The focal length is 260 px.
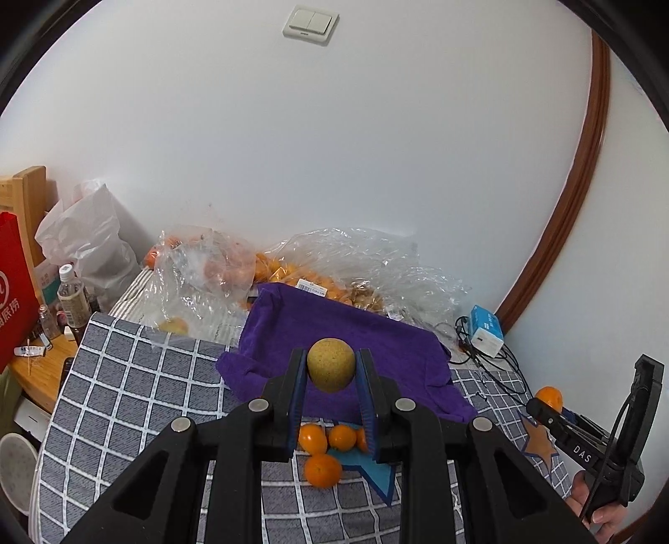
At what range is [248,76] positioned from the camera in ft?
1.119

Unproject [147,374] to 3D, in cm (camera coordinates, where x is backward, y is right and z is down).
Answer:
(-24.2, -22.1, 10.2)

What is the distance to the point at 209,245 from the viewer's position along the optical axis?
0.382 meters

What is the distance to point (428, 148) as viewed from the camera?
450 millimetres

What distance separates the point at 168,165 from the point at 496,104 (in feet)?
2.436

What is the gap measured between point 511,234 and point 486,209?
0.423ft

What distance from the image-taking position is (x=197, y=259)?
366mm

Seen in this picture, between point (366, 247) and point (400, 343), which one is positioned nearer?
point (400, 343)

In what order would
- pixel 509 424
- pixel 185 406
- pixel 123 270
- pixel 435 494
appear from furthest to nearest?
pixel 123 270, pixel 509 424, pixel 185 406, pixel 435 494

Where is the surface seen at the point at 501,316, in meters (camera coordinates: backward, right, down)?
(-0.693, 0.549, 0.083)

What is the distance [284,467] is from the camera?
22.8cm

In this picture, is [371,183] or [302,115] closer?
[302,115]

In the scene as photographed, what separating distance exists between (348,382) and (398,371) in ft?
1.066

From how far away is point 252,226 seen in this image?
510mm

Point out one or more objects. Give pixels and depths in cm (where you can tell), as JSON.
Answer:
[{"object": "purple terry cloth", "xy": [347, 335]}, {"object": "grey checked quilt", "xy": [126, 377], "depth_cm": 22.3}]

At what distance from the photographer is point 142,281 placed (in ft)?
1.175

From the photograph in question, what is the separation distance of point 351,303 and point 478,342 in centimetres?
35.3

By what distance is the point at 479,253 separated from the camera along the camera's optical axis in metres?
0.597
